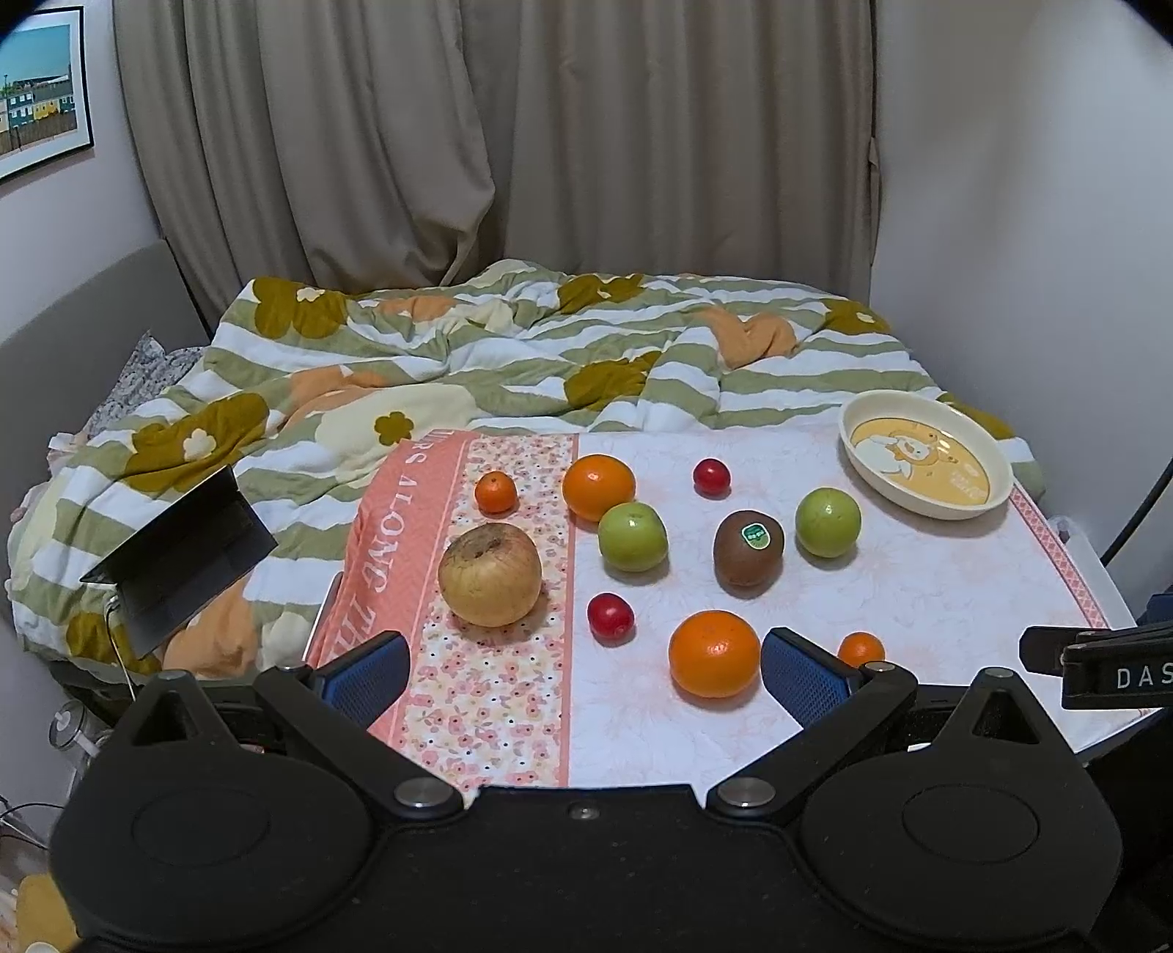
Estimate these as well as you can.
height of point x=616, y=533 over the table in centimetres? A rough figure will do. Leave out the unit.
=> 4
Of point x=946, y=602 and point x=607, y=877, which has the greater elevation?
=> point x=607, y=877
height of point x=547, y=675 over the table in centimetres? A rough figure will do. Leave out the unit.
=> 0
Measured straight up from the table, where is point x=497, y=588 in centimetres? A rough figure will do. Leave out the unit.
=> 5
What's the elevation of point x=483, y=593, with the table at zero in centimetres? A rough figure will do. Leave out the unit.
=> 5
